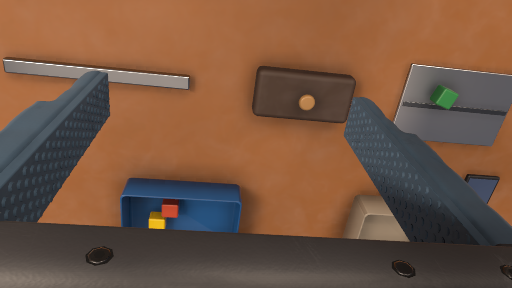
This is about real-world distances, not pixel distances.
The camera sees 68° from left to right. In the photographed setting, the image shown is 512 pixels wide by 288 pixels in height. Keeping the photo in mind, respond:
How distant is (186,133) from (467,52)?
42.5cm

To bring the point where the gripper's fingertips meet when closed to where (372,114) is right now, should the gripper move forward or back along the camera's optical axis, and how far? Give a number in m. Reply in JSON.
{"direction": "back", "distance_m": 0.020}

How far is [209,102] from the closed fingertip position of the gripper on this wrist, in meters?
0.353

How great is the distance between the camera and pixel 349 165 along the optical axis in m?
0.624

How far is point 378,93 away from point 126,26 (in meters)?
0.366

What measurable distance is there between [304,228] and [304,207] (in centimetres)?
4.6

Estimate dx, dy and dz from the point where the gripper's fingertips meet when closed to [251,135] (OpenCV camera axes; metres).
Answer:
(0.006, 0.008, 0.377)

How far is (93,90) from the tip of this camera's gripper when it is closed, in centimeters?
7.0

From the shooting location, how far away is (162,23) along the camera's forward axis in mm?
498

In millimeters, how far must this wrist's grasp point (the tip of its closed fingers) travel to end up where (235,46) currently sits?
332

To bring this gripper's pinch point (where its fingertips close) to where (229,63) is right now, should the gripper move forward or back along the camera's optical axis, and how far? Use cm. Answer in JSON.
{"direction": "forward", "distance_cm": 32.2}

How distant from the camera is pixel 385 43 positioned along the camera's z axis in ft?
1.751

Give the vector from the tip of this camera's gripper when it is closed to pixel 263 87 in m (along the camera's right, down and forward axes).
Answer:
(0.023, -0.056, 0.313)

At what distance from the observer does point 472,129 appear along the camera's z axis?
1.979 feet

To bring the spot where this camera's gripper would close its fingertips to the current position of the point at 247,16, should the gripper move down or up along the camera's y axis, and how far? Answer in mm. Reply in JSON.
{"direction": "up", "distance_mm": 147}

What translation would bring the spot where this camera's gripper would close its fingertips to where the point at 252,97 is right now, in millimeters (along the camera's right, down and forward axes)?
(7, -47, 348)

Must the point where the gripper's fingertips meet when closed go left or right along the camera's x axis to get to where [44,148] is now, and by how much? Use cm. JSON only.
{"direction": "left", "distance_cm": 5.7}

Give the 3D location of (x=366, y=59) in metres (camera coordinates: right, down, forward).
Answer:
(0.157, -0.120, 0.542)

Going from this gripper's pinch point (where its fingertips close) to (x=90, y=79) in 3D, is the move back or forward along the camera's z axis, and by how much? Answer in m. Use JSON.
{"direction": "back", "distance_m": 0.028}

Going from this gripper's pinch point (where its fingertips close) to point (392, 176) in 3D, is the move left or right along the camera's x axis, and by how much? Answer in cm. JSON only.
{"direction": "right", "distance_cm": 6.9}
